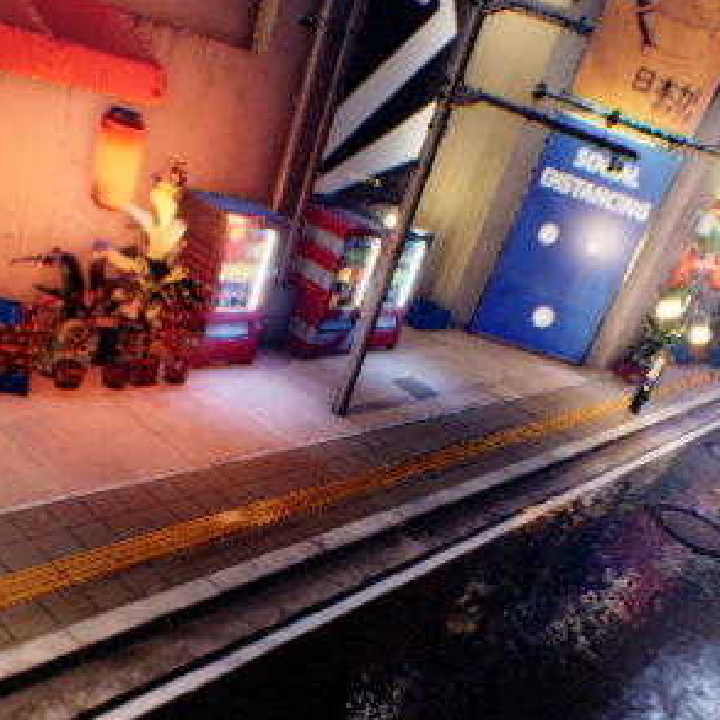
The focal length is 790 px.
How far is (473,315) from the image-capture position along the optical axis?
16.9 metres

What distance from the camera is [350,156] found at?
1224cm

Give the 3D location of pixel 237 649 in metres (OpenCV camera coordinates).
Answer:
(-1.02, 2.42, 6.13)

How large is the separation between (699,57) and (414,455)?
392 inches

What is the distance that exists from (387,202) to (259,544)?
24.7 feet

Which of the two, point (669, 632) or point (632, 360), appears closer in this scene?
point (669, 632)

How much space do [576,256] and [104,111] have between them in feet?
34.0

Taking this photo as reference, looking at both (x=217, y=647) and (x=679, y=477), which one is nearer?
(x=217, y=647)

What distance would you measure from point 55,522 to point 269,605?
6.55ft

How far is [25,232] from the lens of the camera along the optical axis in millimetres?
8962

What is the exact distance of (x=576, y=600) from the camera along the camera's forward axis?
28.4ft

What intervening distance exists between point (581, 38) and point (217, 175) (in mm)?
8186

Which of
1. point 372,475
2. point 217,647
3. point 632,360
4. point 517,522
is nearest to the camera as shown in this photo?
point 217,647

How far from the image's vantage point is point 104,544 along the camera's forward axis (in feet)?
21.5

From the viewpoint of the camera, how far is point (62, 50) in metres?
7.47

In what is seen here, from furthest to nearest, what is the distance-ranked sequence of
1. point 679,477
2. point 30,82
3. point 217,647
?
point 679,477 > point 30,82 > point 217,647

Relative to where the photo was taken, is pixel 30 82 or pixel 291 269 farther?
pixel 291 269

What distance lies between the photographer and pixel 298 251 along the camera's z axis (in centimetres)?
1237

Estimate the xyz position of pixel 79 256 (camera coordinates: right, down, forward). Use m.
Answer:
(-3.31, -1.11, 9.61)

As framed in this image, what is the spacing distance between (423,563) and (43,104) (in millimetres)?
6175

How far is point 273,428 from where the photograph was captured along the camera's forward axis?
977 centimetres

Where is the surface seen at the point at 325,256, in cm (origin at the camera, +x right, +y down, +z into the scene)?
(-52, -138, 1206)

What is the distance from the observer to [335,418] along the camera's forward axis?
35.0 feet
